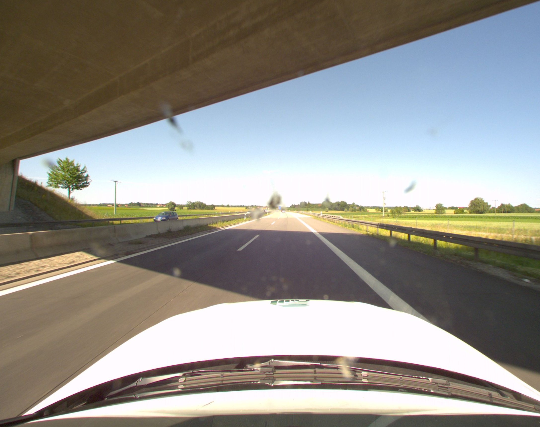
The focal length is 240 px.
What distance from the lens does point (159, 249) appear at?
1055 cm

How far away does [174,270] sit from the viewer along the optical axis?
6.62 m

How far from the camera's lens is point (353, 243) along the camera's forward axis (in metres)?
10.4

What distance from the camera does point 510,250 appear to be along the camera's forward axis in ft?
17.1

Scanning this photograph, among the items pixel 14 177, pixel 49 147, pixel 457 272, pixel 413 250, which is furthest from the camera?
pixel 14 177

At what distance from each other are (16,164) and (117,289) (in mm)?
30604

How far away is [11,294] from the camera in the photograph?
5.11 meters

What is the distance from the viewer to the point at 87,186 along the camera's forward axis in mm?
37186

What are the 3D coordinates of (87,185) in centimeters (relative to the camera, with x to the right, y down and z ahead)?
(-2616, -400, 3679)

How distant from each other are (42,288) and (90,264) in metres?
2.59

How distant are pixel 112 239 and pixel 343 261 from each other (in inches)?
399

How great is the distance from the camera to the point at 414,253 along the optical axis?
7777 mm

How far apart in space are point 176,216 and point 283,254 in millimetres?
26470

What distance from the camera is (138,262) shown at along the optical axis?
7716 mm

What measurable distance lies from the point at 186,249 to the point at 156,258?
6.09 feet

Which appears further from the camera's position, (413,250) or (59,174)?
(59,174)

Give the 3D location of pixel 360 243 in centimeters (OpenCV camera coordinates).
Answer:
(411, 132, 1056)

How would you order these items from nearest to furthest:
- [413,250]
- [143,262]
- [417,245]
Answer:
[143,262] → [413,250] → [417,245]

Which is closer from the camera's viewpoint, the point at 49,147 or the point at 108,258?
the point at 108,258

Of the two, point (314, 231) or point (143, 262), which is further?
point (314, 231)

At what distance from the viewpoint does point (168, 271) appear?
644 centimetres

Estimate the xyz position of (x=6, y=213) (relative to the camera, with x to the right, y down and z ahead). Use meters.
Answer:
(-25.68, -0.07, 25.62)

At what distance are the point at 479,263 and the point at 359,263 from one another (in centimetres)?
334
